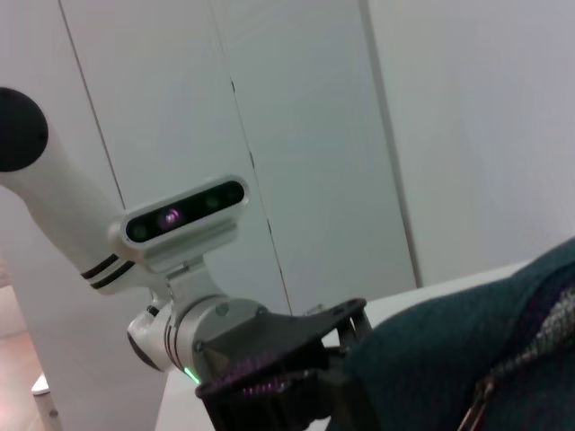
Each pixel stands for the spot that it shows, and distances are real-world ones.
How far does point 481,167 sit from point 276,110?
1.925ft

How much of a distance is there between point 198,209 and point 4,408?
8.284ft

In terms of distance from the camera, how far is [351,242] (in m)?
1.48

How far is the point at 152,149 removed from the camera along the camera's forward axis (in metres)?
1.41

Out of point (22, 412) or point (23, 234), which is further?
point (22, 412)

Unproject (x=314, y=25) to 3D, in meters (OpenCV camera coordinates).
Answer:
(0.052, -0.467, 1.329)

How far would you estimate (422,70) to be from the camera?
43.06 inches

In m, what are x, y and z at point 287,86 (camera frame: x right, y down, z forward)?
(-0.014, -0.329, 1.367)

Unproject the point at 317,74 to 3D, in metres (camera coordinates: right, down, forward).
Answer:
(0.060, -0.358, 1.358)

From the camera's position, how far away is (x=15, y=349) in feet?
10.10

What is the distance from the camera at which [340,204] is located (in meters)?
1.45

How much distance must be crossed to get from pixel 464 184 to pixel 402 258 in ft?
1.53

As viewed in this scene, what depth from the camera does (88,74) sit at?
1358mm

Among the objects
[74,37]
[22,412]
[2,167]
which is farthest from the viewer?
[22,412]

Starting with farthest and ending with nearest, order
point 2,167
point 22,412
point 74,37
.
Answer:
point 22,412, point 74,37, point 2,167

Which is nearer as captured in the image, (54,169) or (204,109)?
(54,169)

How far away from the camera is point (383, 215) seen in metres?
1.45

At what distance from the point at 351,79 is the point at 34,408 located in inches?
76.88

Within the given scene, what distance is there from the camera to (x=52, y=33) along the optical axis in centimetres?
133.1

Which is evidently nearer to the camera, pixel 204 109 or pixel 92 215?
pixel 92 215

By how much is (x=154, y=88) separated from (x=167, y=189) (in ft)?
0.85

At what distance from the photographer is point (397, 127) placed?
131.8cm

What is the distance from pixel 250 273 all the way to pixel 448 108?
0.73 meters
